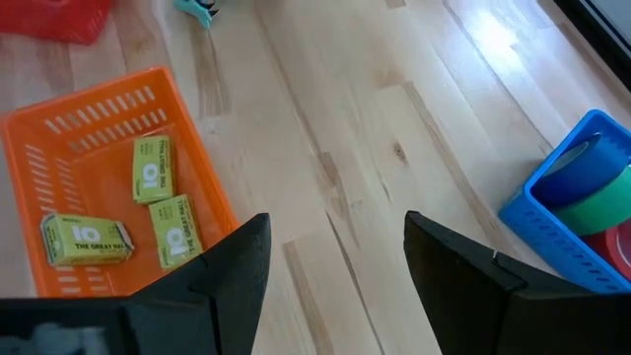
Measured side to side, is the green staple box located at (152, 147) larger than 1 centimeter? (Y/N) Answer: Y
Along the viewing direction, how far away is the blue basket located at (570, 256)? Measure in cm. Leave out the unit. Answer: 23.5
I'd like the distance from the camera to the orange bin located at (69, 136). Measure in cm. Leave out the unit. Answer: 24.4
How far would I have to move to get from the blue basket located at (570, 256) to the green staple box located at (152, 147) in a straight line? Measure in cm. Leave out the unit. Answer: 33.2
